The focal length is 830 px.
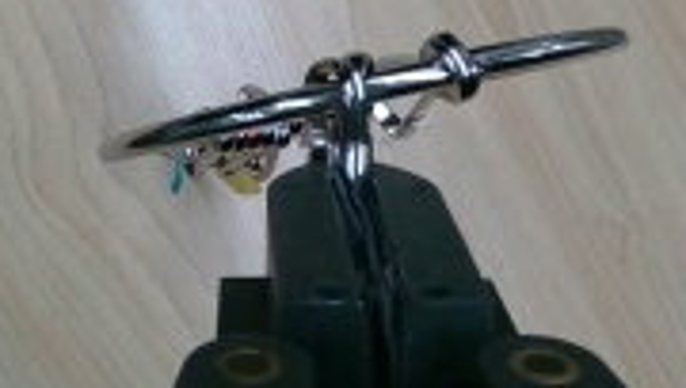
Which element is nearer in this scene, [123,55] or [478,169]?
[123,55]

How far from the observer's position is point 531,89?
0.325m

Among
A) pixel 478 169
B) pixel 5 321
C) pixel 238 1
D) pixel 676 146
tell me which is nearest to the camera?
pixel 5 321

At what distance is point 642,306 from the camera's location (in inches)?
13.23

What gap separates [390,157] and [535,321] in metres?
0.085

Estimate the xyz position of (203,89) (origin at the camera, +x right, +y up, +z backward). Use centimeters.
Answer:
(-5.0, 3.8, -29.4)

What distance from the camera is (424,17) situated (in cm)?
31.4

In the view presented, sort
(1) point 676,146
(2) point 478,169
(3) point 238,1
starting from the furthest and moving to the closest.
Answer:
(1) point 676,146, (2) point 478,169, (3) point 238,1

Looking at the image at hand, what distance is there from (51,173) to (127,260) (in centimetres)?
4.0

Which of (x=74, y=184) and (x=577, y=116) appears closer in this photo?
(x=74, y=184)

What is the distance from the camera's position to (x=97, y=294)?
0.284 meters

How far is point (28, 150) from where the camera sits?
278mm

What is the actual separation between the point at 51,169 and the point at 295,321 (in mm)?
223

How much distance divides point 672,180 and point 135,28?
0.711 ft

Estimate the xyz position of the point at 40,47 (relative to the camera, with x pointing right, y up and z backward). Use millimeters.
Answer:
(-106, 51, -279)

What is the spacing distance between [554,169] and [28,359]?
0.206 m

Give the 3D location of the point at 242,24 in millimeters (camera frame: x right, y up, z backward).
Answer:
(-37, 62, -297)

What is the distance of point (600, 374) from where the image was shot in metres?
0.073

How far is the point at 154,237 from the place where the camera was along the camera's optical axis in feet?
0.948

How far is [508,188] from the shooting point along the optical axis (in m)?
0.323

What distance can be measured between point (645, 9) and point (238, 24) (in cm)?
16.3

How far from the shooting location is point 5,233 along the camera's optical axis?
0.276 m

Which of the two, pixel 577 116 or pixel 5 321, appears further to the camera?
pixel 577 116
